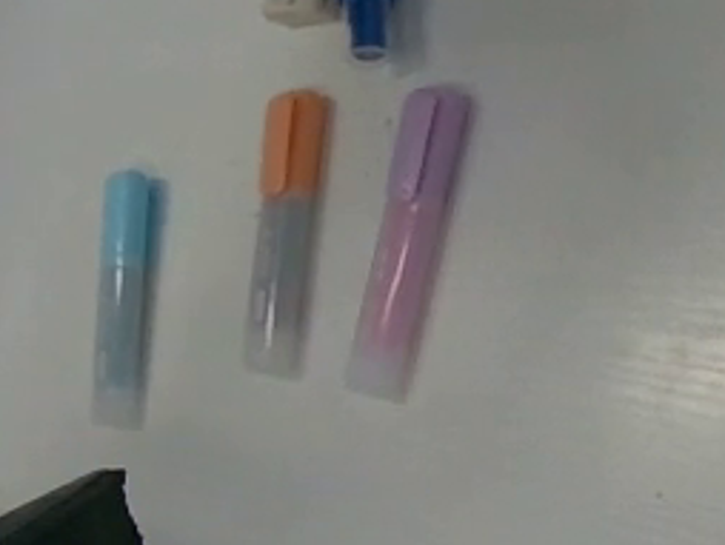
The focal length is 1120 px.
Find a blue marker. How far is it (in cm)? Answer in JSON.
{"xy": [132, 192], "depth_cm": 51.0}
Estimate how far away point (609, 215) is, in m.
0.375
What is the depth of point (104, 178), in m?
0.548
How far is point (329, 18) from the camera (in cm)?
46.4
